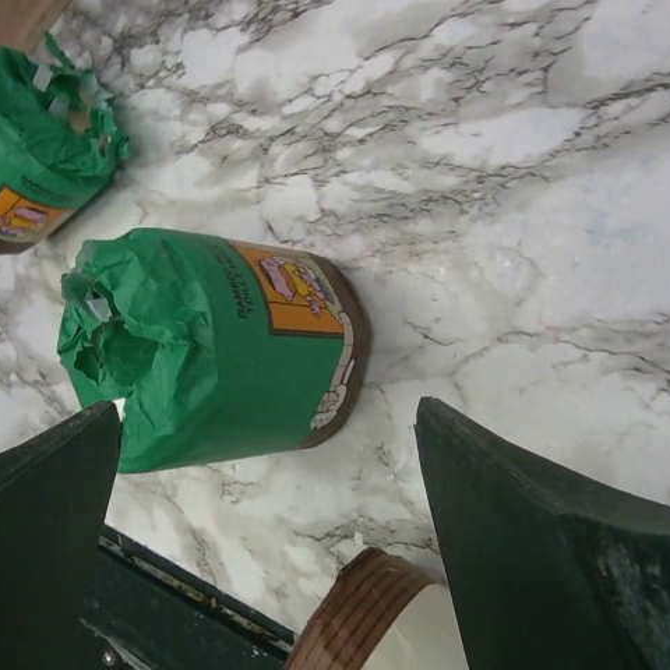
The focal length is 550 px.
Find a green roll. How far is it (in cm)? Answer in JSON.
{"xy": [231, 345], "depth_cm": 21.2}
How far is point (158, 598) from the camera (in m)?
0.405
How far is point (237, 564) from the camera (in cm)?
35.8
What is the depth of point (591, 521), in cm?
6.5
